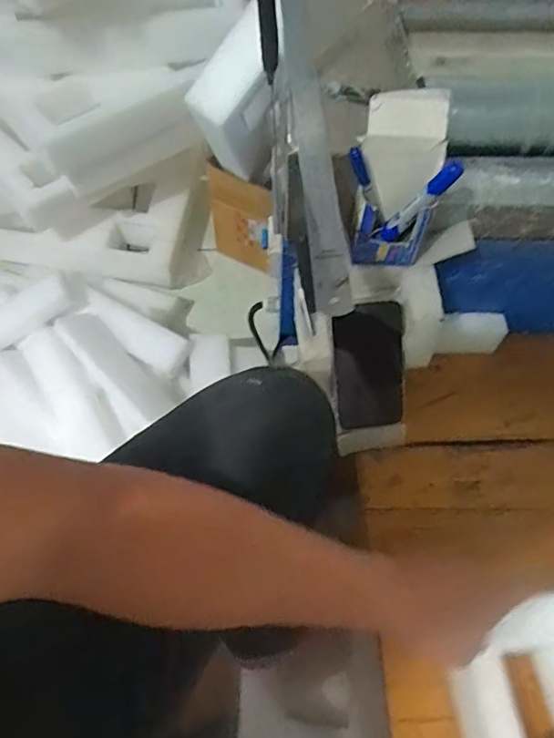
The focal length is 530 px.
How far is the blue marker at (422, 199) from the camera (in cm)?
49.1
